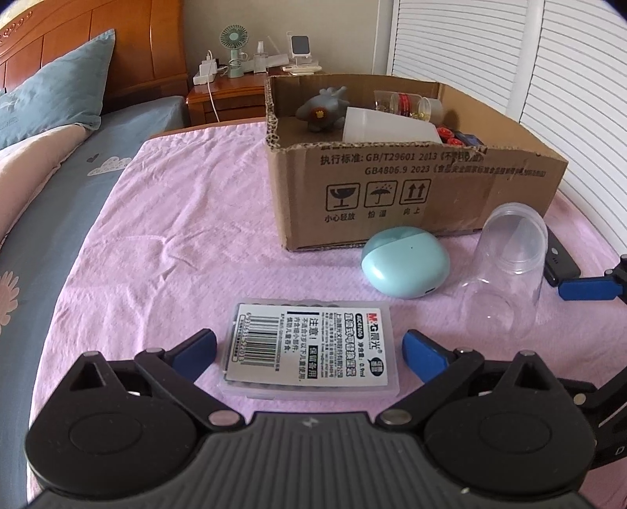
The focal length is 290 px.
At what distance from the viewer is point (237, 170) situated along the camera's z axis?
274 mm

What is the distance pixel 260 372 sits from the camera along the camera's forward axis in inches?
5.14

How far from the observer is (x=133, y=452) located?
0.042 metres

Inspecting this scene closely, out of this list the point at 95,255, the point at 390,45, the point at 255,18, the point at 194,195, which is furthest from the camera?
the point at 390,45

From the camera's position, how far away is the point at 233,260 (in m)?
0.192

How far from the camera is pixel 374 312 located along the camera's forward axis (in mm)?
153

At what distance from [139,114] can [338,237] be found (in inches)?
33.51

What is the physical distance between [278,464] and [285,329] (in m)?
0.101

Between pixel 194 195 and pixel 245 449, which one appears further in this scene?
pixel 194 195

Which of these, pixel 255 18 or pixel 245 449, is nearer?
pixel 245 449

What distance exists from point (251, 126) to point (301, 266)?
0.257m

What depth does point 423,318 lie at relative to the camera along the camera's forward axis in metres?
0.162

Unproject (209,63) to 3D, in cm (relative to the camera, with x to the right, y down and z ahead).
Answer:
(-34.3, -68.8, 79.2)

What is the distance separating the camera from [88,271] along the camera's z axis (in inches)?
7.17

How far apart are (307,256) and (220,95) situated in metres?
0.769

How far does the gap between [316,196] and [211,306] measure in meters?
0.090

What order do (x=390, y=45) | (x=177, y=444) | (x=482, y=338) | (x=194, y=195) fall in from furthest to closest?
(x=390, y=45)
(x=194, y=195)
(x=482, y=338)
(x=177, y=444)

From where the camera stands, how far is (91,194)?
0.414 meters

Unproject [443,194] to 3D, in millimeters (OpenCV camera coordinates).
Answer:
(89, -46, 177)

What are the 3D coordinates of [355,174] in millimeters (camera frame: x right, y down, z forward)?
(26, -50, 158)

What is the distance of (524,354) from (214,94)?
2.979ft

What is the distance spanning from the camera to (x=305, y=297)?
173mm

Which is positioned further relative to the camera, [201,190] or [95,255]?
[201,190]
